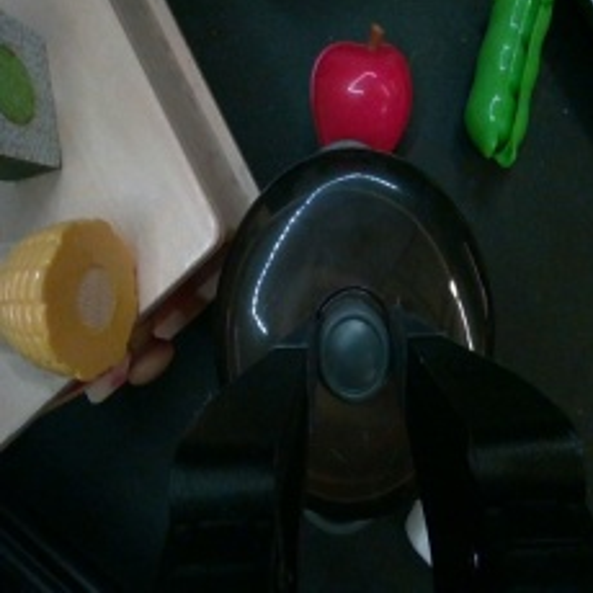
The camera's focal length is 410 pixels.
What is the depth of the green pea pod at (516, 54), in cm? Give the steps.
Real size ≈ 3.0 cm
Edge pixels: (481, 47), (539, 60)
Apparent size = √((539 − 481)² + (60 − 47)²) = 59 px
Distance from the camera = focal length × real size ÷ apparent size = 410 × 3.0 ÷ 59 = 20.8 cm
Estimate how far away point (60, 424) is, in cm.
27.4
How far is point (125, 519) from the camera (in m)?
0.28
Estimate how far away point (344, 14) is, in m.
0.24
